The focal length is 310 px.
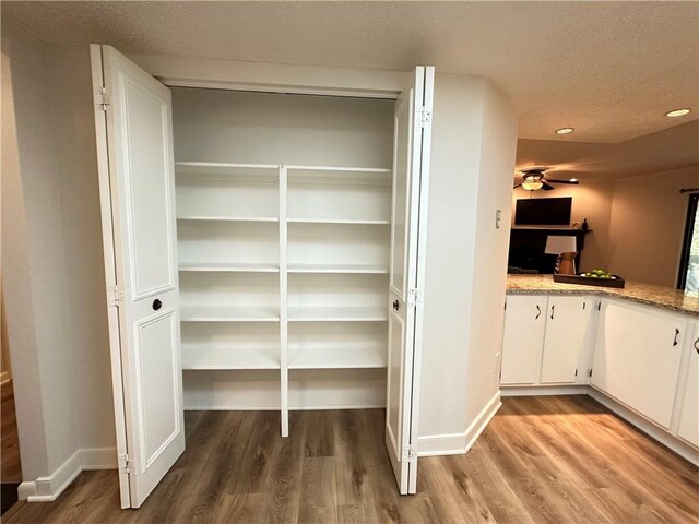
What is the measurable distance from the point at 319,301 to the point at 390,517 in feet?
4.47

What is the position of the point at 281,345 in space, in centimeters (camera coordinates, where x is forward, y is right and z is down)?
(210, -46, 56)

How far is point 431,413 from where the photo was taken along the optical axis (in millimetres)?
1995

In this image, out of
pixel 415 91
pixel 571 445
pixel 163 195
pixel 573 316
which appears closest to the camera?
pixel 415 91

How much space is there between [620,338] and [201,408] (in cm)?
335

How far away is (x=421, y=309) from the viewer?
1.54 metres

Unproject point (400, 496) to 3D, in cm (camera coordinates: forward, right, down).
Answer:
(170, 28, 128)

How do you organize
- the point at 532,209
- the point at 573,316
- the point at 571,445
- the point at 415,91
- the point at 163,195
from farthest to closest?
the point at 532,209, the point at 573,316, the point at 571,445, the point at 163,195, the point at 415,91

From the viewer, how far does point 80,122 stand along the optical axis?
166 centimetres

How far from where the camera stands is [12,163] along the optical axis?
1473mm

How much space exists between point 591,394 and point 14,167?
14.1 ft

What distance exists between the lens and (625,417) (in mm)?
2461

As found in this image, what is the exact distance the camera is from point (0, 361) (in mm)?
2699

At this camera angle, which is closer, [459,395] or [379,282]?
[459,395]

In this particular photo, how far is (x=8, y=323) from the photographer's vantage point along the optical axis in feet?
5.00

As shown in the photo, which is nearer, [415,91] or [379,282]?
[415,91]

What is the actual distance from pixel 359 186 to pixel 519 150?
2.35 m

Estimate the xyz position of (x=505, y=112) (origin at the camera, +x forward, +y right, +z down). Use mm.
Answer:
(2080, 1038, -994)

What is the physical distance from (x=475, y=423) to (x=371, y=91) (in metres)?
2.28

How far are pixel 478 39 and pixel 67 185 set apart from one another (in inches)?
87.4

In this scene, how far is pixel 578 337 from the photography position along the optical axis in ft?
8.75

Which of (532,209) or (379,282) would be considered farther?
(532,209)

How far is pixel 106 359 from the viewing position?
179 centimetres
